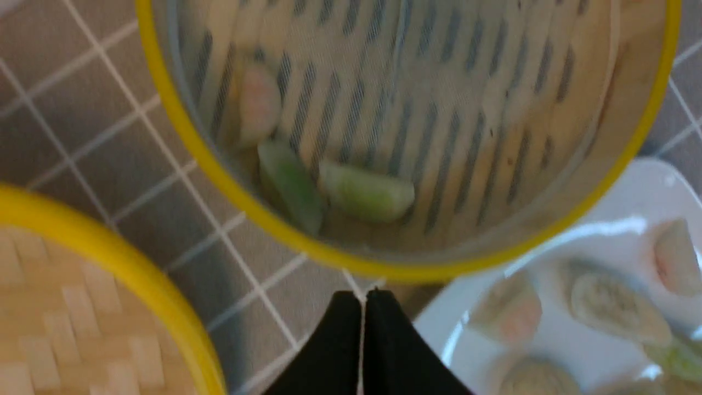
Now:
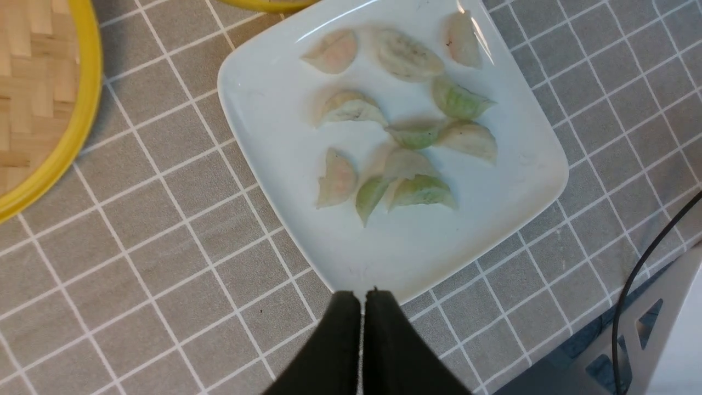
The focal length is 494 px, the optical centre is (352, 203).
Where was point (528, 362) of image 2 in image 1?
out of view
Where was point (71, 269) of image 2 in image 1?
out of view
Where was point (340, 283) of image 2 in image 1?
out of view
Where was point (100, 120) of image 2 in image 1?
out of view
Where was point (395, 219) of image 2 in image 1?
out of view
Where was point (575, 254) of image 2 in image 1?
out of view
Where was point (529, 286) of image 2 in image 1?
out of view
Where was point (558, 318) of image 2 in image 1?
out of view
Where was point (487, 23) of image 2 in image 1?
out of view
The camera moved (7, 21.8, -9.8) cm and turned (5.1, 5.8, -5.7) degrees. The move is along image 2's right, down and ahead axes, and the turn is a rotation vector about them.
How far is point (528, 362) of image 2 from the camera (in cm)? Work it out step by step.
Same point in image 1: out of view, so can't triangulate
Depth ≈ 41.5 cm
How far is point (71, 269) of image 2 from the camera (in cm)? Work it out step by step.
Same point in image 1: out of view, so can't triangulate
Depth ≈ 35.5 cm
